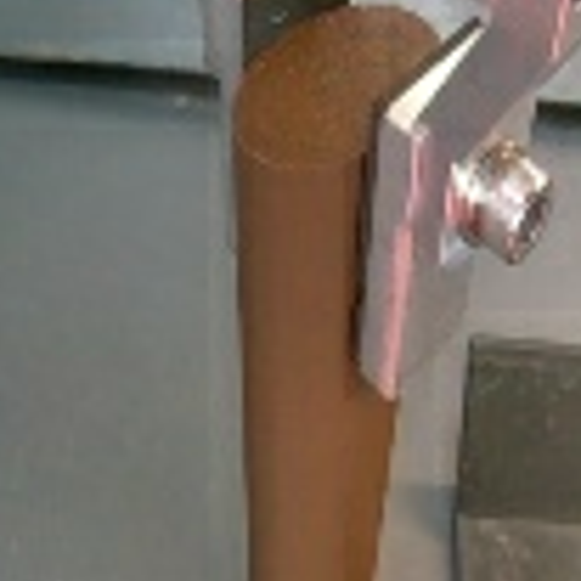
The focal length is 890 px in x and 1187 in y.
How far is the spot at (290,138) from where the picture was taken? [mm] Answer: About 135 mm
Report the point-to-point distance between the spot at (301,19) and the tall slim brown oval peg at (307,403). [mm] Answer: About 49 mm
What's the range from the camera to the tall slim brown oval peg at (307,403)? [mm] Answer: About 159 mm
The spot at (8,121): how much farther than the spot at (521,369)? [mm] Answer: About 102 mm
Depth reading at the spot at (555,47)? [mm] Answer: About 104 mm
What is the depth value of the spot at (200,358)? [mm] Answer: About 301 mm
